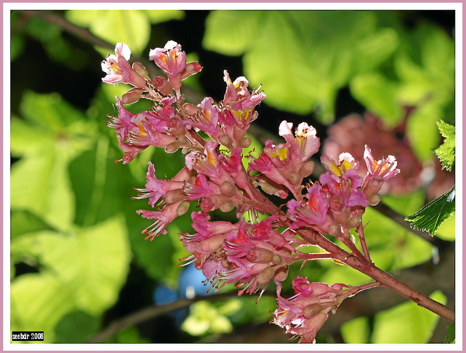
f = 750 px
The object referred to as the horse chestnut blossom seen at 246,189 is roughly 17.2 cm long.
In camera coordinates, the horse chestnut blossom seen at 246,189 has a depth of 33.3 cm.
To fit around the pink flower seen at 306,308, the fingers should spread 2.6 cm.
The estimated width of the horse chestnut blossom seen at 246,189 is 8.3 cm.
The segment joining the horse chestnut blossom seen at 246,189 and the pink flower seen at 306,308 has a length of 5.8 cm.
